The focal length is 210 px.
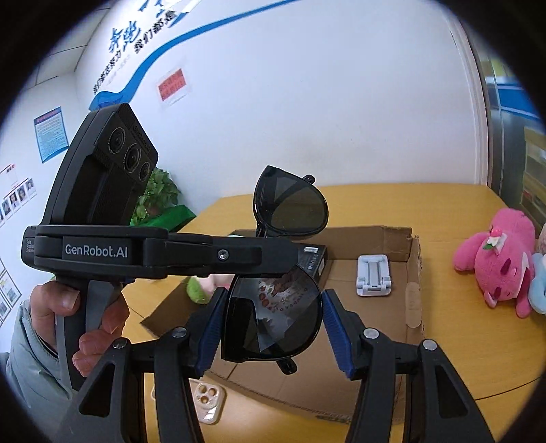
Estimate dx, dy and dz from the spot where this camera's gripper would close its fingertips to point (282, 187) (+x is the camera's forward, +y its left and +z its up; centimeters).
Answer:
(0.9, -0.4, 6.9)

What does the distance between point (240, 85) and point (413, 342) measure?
41.09 inches

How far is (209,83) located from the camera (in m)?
0.793

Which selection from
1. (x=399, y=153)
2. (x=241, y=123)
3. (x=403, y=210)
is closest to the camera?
(x=403, y=210)

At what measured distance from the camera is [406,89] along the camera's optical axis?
0.513 m

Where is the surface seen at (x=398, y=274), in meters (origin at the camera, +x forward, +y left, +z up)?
(0.362, -0.248, -0.077)

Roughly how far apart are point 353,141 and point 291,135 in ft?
0.851

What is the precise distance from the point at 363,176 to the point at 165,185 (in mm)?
1148

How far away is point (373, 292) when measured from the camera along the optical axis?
1.093ft

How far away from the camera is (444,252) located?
0.363m

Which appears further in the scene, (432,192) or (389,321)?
(432,192)

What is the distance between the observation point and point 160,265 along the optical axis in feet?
0.202

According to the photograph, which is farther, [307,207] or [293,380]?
[293,380]

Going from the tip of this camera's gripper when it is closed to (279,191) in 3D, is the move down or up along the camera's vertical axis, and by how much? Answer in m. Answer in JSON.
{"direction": "up", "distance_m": 0.066}

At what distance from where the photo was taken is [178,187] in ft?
4.191

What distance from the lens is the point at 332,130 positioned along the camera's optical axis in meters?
0.738

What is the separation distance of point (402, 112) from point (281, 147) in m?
0.538

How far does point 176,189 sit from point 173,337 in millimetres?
1383

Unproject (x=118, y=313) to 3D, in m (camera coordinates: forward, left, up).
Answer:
(0.100, 0.100, -0.050)

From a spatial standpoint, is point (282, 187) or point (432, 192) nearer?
point (282, 187)

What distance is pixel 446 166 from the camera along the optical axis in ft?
1.962

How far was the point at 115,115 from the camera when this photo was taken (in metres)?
0.081

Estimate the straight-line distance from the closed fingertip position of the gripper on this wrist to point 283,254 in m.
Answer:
0.041

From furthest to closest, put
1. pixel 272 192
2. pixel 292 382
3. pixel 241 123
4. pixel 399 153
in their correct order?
pixel 241 123, pixel 399 153, pixel 292 382, pixel 272 192

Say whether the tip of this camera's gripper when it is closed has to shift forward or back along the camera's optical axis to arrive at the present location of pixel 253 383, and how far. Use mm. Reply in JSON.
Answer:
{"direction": "forward", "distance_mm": 135}

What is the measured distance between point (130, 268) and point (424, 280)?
1.461ft

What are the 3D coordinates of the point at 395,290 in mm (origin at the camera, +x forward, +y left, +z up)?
(333, -224, -101)
